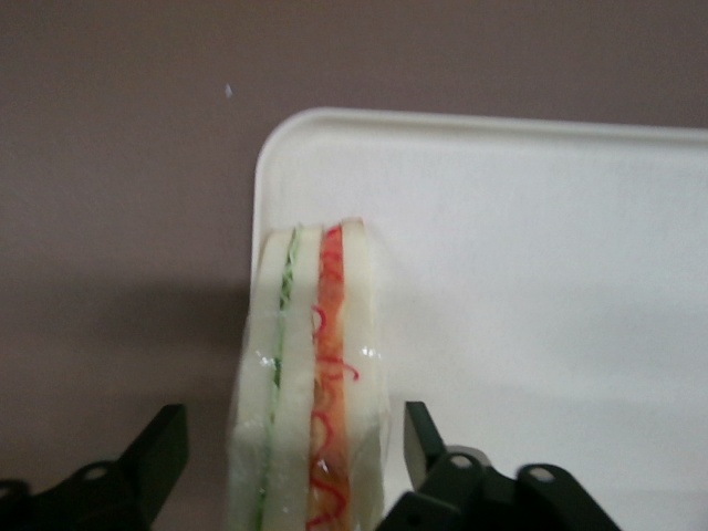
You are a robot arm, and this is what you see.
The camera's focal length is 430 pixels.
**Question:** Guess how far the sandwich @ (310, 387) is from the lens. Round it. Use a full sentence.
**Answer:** From the viewpoint of this photo, the sandwich @ (310, 387) is 15 centimetres away.

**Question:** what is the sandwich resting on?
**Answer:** the white tray

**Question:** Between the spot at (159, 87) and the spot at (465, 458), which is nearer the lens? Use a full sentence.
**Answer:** Of the spot at (465, 458) and the spot at (159, 87), nearest the camera position is the spot at (465, 458).

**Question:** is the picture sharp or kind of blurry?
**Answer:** kind of blurry

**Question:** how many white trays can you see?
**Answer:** there is one white tray.

